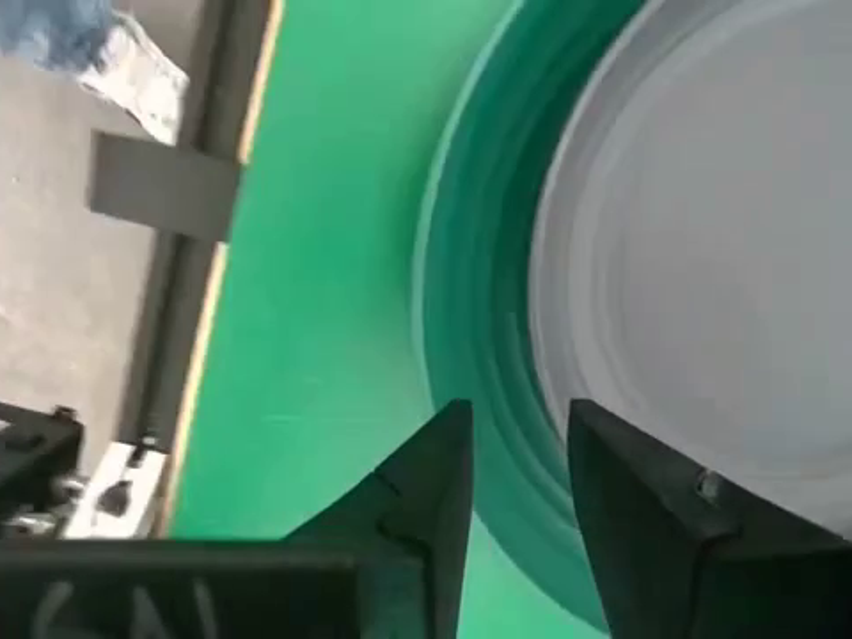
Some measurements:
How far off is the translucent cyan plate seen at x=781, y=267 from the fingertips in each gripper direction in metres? That's 0.086 m to the right, 0.010 m up and 0.073 m forward.
